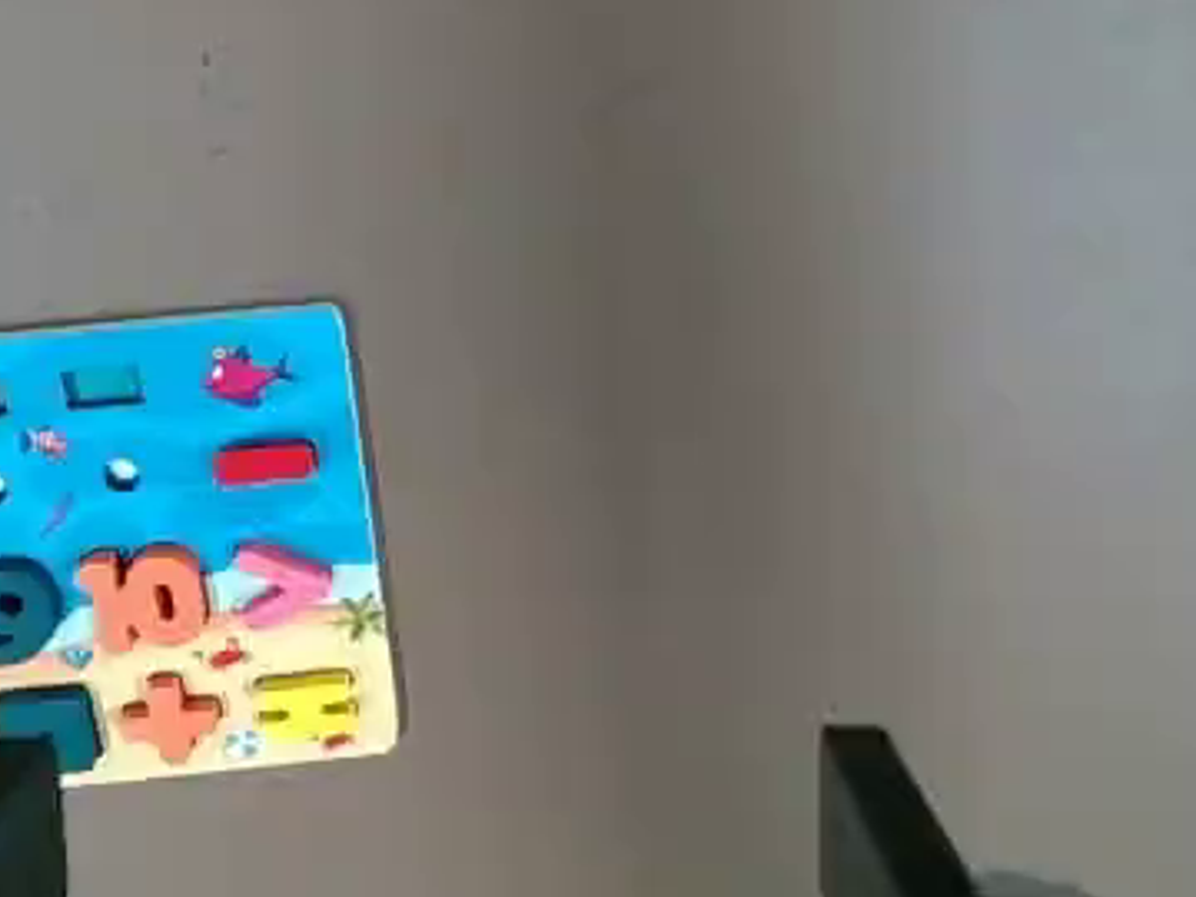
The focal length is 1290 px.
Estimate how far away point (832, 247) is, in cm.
42.4
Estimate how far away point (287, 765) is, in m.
0.481
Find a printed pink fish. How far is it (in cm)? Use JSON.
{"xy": [240, 380], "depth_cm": 42.4}
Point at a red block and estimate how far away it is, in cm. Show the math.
Location: (264, 460)
Edges: (214, 467), (316, 457)
Size in the image = √((316 − 214)² + (467 − 457)²) = 102 px
Physical size ≈ 3.5 cm
Distance from the camera = focal length × physical size ÷ size in the image = 1290 × 3.5 ÷ 102 = 44.3 cm
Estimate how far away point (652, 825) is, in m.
0.500
